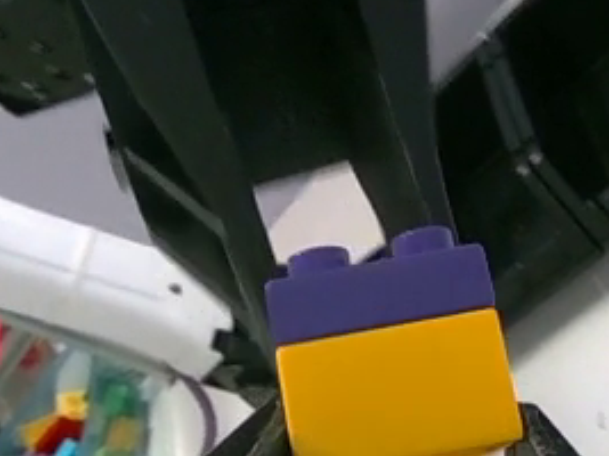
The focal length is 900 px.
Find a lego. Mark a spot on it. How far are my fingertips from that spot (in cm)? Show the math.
Where the fingertips would meet: pixel (407, 416), depth ~ 14.9 cm
Lego: pixel (409, 402), depth ~ 12.3 cm
Forward = object depth - fingertip depth = 12.3 - 14.9 = -2.6 cm
Right of the fingertips ~ 0.1 cm
Down from the fingertips ~ -0.5 cm
Straight-line distance = sqrt(forward**2 + right**2 + down**2) = sqrt((-2.6)**2 + 0.1**2 + (-0.5)**2) = 2.6 cm
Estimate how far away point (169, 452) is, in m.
0.876
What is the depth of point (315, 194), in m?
0.854
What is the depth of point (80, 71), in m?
0.304
